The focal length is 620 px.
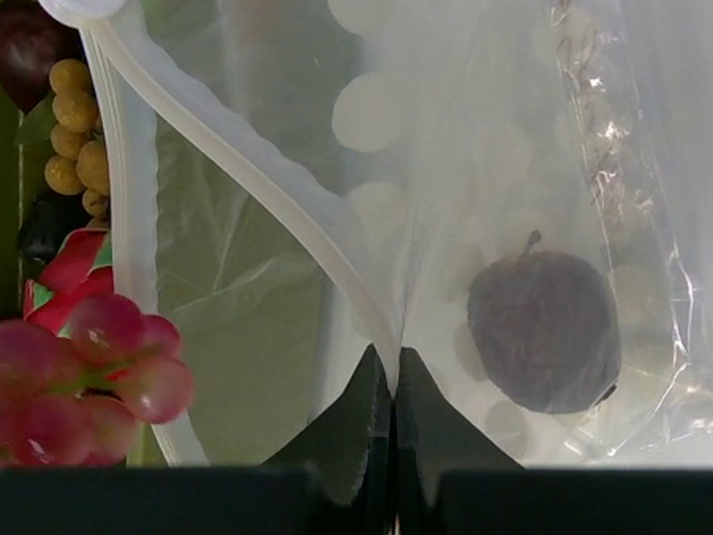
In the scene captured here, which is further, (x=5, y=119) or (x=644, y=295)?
(x=5, y=119)

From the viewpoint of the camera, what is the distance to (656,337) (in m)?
0.29

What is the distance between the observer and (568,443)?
307 mm

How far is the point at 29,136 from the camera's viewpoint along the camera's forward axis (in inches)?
16.65

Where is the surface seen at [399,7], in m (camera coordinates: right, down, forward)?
(0.021, -0.126, 0.300)

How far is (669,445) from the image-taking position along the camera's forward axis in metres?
0.30

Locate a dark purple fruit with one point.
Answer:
(543,330)

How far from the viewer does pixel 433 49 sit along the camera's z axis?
0.30 meters

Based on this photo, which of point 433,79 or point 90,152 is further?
point 90,152

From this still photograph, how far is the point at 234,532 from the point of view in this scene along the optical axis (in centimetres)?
3.3

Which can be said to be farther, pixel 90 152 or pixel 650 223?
pixel 90 152

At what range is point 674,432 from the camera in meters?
0.29

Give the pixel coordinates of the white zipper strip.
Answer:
[252, 179]

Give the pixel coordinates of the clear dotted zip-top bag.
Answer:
[489, 179]

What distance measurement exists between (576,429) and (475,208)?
4.87 inches

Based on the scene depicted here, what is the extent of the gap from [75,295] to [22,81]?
0.526 ft

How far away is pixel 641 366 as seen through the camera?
29.6cm

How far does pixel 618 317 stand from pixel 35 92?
0.38m

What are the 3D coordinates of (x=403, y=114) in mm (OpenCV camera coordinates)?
(24, -75, 304)

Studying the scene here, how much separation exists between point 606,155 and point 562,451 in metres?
0.15
